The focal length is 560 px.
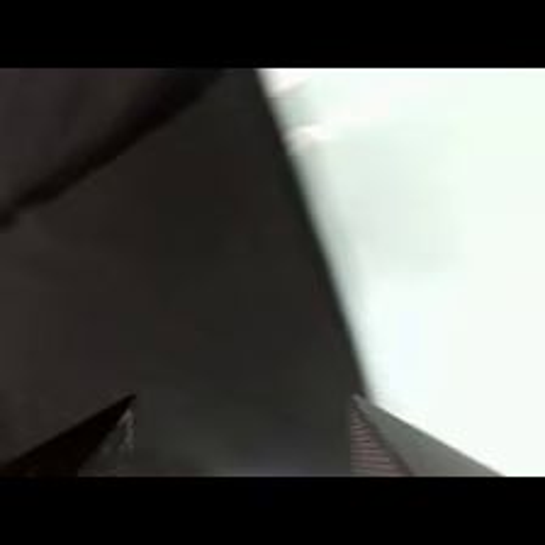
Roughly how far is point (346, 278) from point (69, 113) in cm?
16.5

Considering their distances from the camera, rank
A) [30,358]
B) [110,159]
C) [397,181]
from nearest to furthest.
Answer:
1. [397,181]
2. [110,159]
3. [30,358]

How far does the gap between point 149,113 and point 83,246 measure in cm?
9.5

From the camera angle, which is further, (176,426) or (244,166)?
(176,426)

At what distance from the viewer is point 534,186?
0.590 ft

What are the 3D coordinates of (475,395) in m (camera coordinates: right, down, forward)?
(0.092, 0.036, 0.216)

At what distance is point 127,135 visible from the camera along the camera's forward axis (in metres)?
0.27

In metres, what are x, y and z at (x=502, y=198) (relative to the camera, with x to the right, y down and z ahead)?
(0.088, -0.035, 0.186)

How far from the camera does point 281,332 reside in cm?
25.9

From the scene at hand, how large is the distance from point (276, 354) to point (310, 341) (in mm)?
21

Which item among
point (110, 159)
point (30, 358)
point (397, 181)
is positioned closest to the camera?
point (397, 181)

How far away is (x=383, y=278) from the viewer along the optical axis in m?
0.22

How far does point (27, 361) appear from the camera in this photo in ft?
1.30

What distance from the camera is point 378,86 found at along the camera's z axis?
0.20 m

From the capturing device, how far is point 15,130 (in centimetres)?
30.9

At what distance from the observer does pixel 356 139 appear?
20.6 cm

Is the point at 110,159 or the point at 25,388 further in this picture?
the point at 25,388

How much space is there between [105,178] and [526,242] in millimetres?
196

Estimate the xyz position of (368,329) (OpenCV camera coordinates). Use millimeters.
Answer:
(55, 11, 232)

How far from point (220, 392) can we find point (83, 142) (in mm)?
148

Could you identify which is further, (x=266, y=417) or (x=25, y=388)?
(x=25, y=388)

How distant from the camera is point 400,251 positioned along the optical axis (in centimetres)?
21.2

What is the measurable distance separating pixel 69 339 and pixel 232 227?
161 mm
